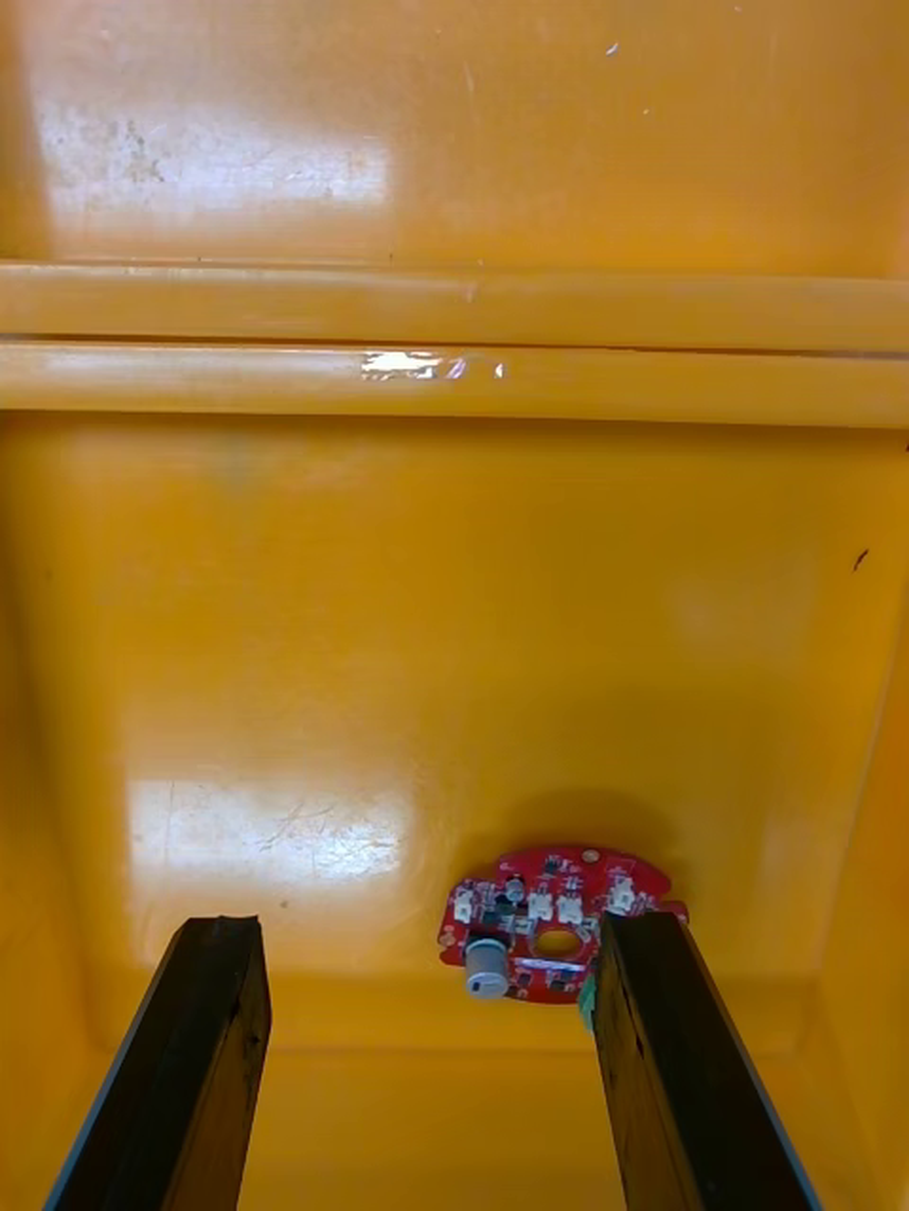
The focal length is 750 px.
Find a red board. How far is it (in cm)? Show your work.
Pixel: (550, 922)
Edge pixels: (466, 979), (632, 856)
Size in pixels = sqrt((632 - 466)**2 + (979 - 856)**2) = 207 px
Real size ~ 7.7 cm
Depth = focal length * real size / size in pixels = 750 * 7.7 / 207 = 27.9 cm
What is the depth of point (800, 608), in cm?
25.0
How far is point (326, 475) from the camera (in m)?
0.236
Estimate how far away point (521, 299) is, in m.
0.159
